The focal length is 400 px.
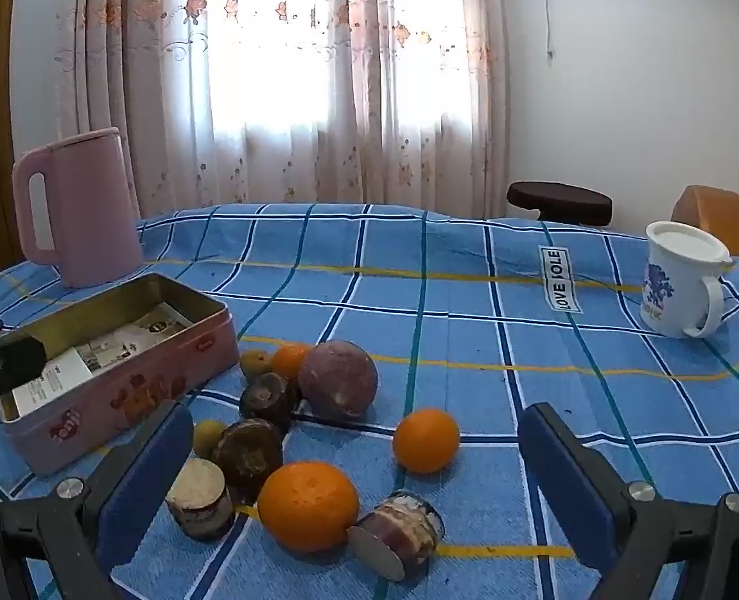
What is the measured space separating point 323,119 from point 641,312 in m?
1.36

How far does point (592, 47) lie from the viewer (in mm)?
1742

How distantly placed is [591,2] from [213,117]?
2300 mm

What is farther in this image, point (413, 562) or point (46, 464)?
point (46, 464)

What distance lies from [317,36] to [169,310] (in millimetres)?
1341

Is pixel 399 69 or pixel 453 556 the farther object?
pixel 399 69

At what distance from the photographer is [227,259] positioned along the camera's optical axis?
49.5 cm

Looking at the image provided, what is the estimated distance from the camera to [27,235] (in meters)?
0.37

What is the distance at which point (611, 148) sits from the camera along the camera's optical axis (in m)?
1.94

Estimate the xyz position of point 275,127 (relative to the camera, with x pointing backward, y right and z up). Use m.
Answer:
(-1.268, -0.327, 0.609)

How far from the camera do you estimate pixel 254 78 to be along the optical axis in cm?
114.9

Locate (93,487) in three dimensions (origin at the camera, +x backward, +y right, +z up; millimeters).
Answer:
(-60, -57, -40)

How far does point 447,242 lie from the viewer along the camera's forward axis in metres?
0.45

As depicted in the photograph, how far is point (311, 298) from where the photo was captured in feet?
1.34

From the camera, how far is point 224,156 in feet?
3.81

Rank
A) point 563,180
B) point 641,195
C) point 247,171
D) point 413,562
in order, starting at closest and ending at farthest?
1. point 413,562
2. point 247,171
3. point 641,195
4. point 563,180

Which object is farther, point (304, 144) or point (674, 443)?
point (304, 144)

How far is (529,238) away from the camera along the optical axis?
1.414 ft

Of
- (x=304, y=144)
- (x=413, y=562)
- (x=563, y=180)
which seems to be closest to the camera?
(x=413, y=562)

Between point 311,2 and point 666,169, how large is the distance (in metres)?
2.07

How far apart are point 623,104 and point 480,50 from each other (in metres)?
0.93

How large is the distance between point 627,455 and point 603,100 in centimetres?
245.6

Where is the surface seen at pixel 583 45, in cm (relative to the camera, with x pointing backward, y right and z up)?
(-177.7, 133.8, 154.2)
